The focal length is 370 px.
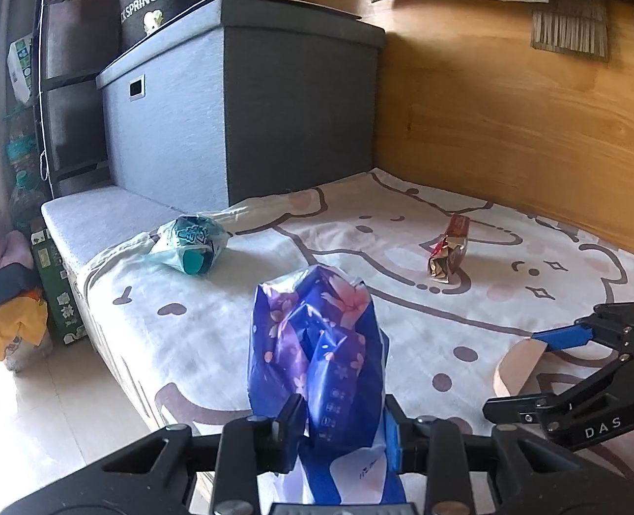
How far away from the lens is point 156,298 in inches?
13.30

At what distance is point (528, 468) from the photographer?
6.1 centimetres

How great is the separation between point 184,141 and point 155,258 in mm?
285

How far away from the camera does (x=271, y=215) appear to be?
1.802 feet

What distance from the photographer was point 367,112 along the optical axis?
0.69 metres

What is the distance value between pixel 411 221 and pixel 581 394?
41.7 centimetres

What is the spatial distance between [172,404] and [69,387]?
1.04 meters

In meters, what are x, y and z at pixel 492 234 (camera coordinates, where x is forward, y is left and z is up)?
(0.517, -0.266, 0.042)

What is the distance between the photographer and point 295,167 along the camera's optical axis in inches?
23.60

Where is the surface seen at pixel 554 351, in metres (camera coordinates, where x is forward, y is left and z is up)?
(0.266, -0.209, -0.075)

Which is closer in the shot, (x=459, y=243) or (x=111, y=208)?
(x=459, y=243)

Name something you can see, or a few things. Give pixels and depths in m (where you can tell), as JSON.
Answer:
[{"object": "wooden wall", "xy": [539, 106], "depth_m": 0.495}, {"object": "cardboard", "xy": [514, 364], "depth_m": 0.236}, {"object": "grey storage box", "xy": [240, 102], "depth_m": 0.489}, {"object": "blue flowered bag", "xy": [316, 347]}]

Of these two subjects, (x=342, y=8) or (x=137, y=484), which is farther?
(x=342, y=8)

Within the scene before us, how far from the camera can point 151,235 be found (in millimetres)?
440

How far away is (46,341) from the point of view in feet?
3.37

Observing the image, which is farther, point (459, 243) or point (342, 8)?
point (342, 8)

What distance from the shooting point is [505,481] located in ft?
0.21

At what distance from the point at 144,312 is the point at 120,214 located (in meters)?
0.45
